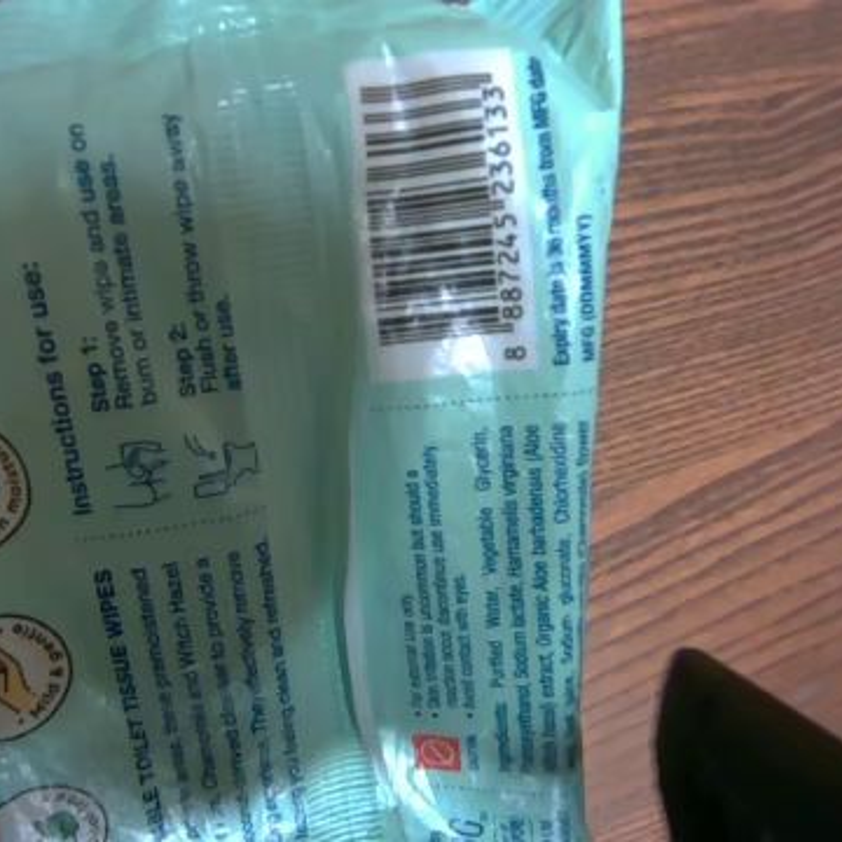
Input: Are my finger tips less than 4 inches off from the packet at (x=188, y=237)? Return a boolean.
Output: true
